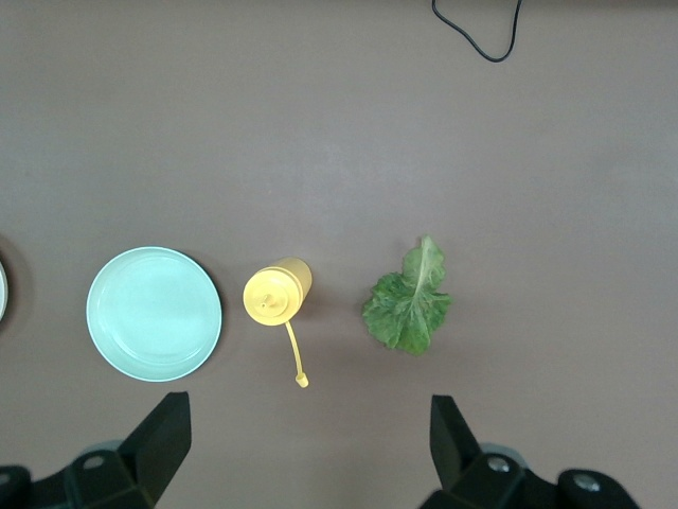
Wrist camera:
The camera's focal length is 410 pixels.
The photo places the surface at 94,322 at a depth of 23 inches.
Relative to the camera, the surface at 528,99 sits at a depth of 23 inches.
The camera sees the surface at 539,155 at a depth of 23 inches.
